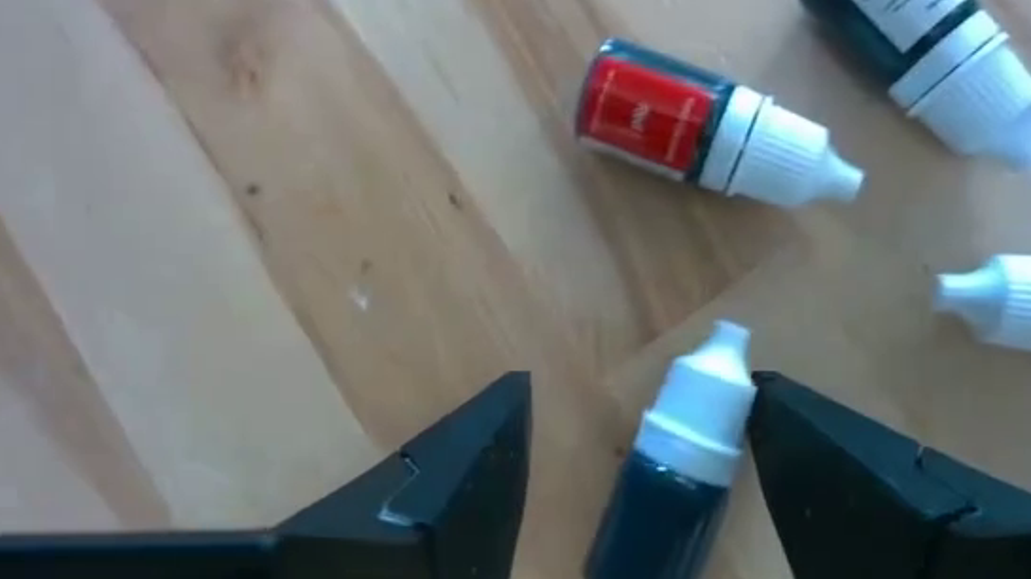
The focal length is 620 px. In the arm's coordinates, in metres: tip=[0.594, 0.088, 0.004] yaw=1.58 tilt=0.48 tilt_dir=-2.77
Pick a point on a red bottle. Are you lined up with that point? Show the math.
Red bottle: pixel (681, 123)
Spot straight below the gripper: (658, 407)
Offset right in the picture ≈ 0.005 m
Offset up in the picture ≈ 0.043 m
Picture right, in the arm's axes = (cos(yaw), sin(yaw)) = (cos(1.58), sin(1.58)) = (-0.009, 1.000)
Picture up, in the arm's axes = (-sin(yaw), cos(yaw)) = (-1.000, -0.009)
Move = offset right · picture right + offset up · picture up = 0.005 · (-0.009, 1.000) + 0.043 · (-1.000, -0.009) = (-0.043, 0.005) m
New position = tip + move = (0.594, 0.088) + (-0.043, 0.005) = (0.551, 0.093) m
Distance to move = √((-0.043)² + 0.005²) = 0.043 m
Lined up (within 0.02 m)? 0.043 ≥ 0.02, so no
